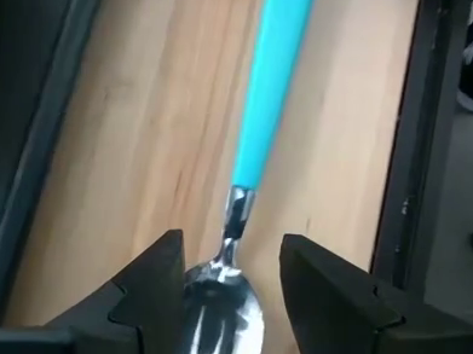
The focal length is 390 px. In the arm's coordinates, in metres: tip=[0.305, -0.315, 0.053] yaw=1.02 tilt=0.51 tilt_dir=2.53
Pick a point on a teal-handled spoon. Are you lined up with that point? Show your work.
Teal-handled spoon: pixel (272, 67)
Going straight down, the gripper lands at: (222, 246)
Error right in the picture ≈ 0.019 m
Error up in the picture ≈ 0.067 m
Picture right, in the arm's axes = (cos(yaw), sin(yaw)) = (cos(1.02), sin(1.02)) = (0.523, 0.852)
Picture up, in the arm's axes = (-sin(yaw), cos(yaw)) = (-0.852, 0.523)
Move = error right × picture right + error up × picture up = 0.019 × (0.523, 0.852) + 0.067 × (-0.852, 0.523) = (-0.047, 0.051) m
Target = tip + move = (0.305, -0.315) + (-0.047, 0.051) = (0.258, -0.264) m
Distance to move = √((-0.047)² + 0.051²) = 0.069 m
Lined up (within 0.02 m)? 0.069 ≥ 0.02, so no
